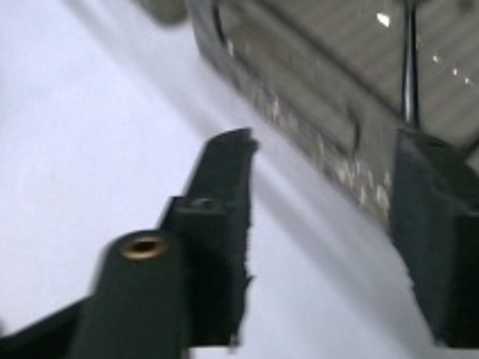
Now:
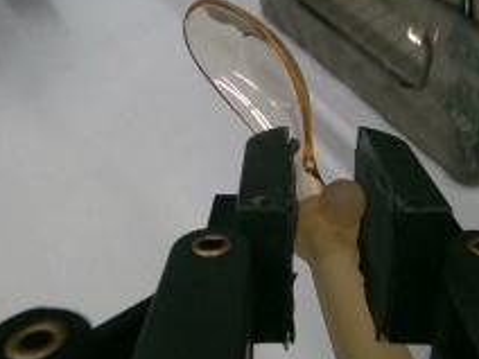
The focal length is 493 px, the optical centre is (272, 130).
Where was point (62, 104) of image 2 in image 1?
out of view
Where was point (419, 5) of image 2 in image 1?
[341, 80]
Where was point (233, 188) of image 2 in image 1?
hidden
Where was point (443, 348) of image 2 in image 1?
on the gripper
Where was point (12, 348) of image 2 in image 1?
on the gripper
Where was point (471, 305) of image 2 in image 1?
on the gripper
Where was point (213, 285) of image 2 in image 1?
on the gripper
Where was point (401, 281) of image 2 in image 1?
on the gripper
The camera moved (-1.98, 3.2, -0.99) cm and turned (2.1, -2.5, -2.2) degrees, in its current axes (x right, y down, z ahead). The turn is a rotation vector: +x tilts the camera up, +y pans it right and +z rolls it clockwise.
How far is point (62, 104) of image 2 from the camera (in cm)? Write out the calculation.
Same point in image 1: out of view, so can't triangulate
Estimated depth: about 24.5 cm
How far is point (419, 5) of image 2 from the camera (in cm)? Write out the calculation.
Same point in image 1: (341, 80)
Lens distortion: small
With the camera's turn undone = (341, 80) rotated by (-2.1, 2.5, 2.2) degrees = (364, 101)
Parallax in y = 101 - 5 = 96 px
Pixels from centre = 101 - 130 = -29 px
Depth = (focal length * move down - pixels from centre * move ahead) / parallax = (493 * 3.2 - (-29) * (-0.99)) / 96 = (1577.6 - 28.71) / 96 = 1548.89 / 96 = 16.1 cm
